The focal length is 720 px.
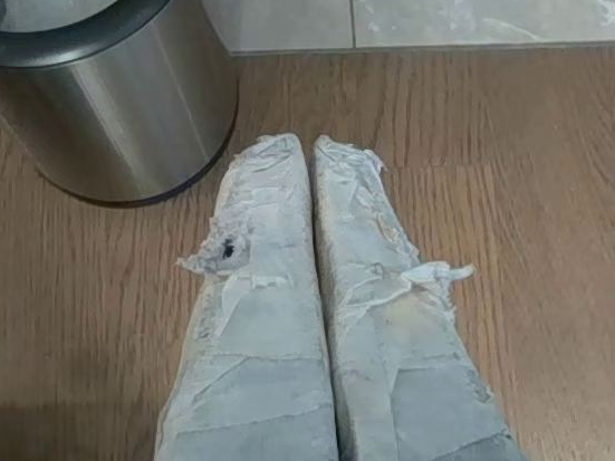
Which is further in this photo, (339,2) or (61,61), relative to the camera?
(339,2)

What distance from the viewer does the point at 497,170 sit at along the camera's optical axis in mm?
774

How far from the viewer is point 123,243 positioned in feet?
2.360

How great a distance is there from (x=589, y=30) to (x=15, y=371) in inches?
28.08

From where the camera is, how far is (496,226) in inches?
29.98

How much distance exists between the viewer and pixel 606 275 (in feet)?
2.502

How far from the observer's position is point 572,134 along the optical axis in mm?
791

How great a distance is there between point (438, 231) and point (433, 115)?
12.7 centimetres

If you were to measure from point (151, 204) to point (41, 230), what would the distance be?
115 mm

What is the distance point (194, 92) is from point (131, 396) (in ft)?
1.002

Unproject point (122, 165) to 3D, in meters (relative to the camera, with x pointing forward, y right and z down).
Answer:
(0.608, -0.161, -0.056)

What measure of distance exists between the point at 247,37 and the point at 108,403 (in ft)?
1.351

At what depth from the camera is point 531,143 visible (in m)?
0.785

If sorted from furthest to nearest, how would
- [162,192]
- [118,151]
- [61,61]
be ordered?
[162,192], [118,151], [61,61]

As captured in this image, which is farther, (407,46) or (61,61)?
(407,46)

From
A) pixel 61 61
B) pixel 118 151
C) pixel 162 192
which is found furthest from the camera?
pixel 162 192

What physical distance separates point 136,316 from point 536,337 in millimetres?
399

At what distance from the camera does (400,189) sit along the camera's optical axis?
761mm

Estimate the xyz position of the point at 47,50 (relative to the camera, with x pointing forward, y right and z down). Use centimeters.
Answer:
(40.7, -15.4, -10.6)

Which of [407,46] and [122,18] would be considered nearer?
[122,18]

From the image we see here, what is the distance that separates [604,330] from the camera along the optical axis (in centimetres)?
75.1

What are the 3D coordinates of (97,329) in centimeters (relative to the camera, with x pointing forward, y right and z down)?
(69.9, -20.8, 9.8)

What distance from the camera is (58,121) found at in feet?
1.641
